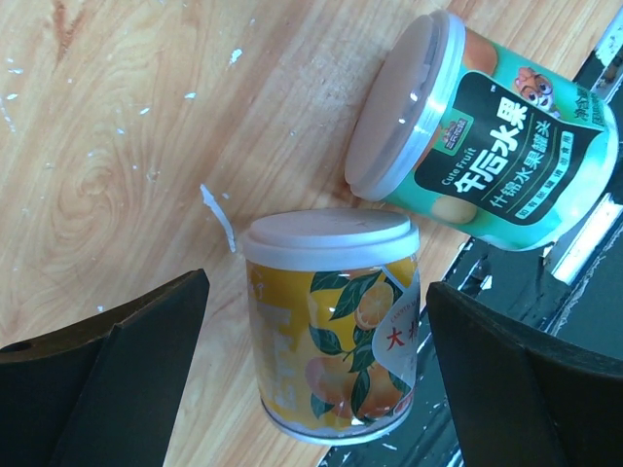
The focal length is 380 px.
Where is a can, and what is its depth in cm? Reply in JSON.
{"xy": [334, 276], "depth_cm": 11.8}
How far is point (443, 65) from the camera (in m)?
0.106
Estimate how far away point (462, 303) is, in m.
0.114
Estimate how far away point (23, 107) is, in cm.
16.1
